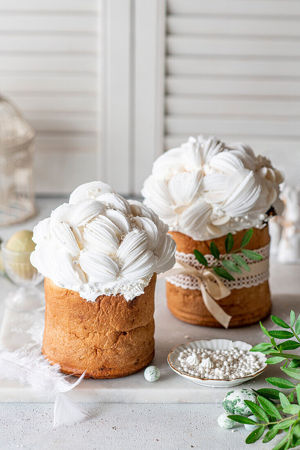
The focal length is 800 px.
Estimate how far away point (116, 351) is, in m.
0.780
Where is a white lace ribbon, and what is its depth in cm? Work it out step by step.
Pixel: (213, 282)
Edge pixels: (157, 278), (267, 276)
Size in pixels = √((267 − 157)² + (278 − 276)²) = 110 px
True size ≈ 12.2 cm
Depth = focal length × true size / size in pixels = 800 × 12.2 / 110 = 88.7 cm
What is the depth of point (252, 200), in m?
0.843
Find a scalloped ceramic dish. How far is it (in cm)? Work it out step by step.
Pixel: (214, 347)
Edge pixels: (167, 358), (267, 365)
Size in pixels = √((267 − 167)² + (365 − 358)²) = 100 px
True size ≈ 10.2 cm
Depth = focal length × true size / size in pixels = 800 × 10.2 / 100 = 81.6 cm
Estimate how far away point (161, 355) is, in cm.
83.8
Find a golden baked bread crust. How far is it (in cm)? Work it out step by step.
Pixel: (98, 332)
Edge pixels: (44, 327), (152, 336)
Size in pixels = √((152 − 44)² + (336 − 327)²) = 108 px
True size ≈ 10.6 cm
Depth = focal length × true size / size in pixels = 800 × 10.6 / 108 = 78.5 cm
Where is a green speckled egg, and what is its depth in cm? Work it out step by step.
Pixel: (238, 401)
Edge pixels: (223, 406), (256, 396)
Size in pixels = √((256 − 223)² + (406 − 396)²) = 34 px
True size ≈ 3.2 cm
Depth = focal length × true size / size in pixels = 800 × 3.2 / 34 = 75.3 cm
